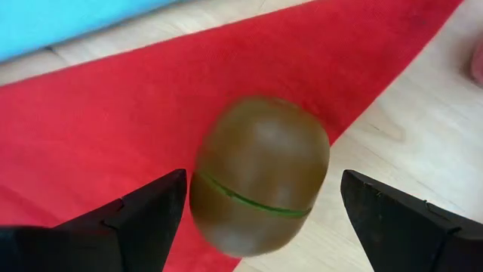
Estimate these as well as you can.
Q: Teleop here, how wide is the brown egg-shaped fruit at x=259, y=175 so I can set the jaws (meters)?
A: 0.048
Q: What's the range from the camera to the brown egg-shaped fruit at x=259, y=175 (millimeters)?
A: 82
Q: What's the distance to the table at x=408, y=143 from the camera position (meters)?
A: 0.110
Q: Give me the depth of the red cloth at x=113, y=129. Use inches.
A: 4.9
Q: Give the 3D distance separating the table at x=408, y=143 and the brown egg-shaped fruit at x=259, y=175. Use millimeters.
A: 75
